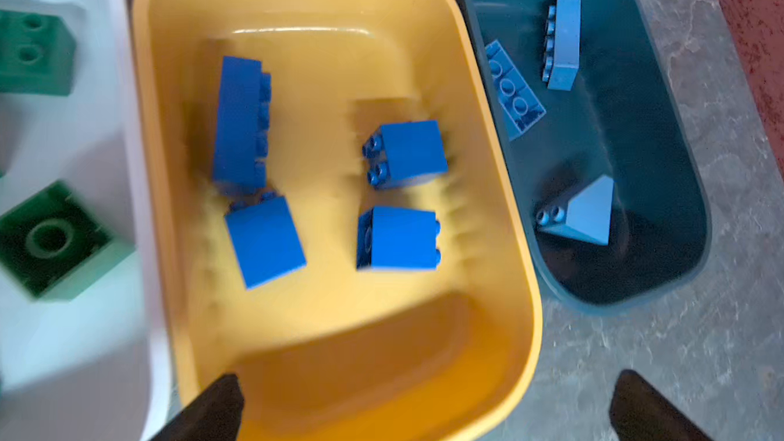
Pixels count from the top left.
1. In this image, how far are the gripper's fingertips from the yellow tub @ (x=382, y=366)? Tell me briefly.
The yellow tub @ (x=382, y=366) is 5.7 inches away.
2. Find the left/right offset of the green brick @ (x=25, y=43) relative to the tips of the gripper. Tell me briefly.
My estimate is 7.1 inches to the left.
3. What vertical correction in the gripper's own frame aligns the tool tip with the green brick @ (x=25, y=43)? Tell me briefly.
Move the gripper 2.2 inches up.
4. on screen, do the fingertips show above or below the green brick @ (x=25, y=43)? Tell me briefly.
In the image, the fingertips are below the green brick @ (x=25, y=43).
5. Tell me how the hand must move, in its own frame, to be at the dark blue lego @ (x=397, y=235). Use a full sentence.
Move the gripper 0.5 inches to the left, 1.6 inches down and 4.7 inches forward.
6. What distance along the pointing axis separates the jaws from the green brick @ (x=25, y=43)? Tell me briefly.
4.9 inches.
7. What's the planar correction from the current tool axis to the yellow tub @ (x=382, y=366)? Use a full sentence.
It's 0.9 inches to the left and 4.3 inches down in the gripper's frame.
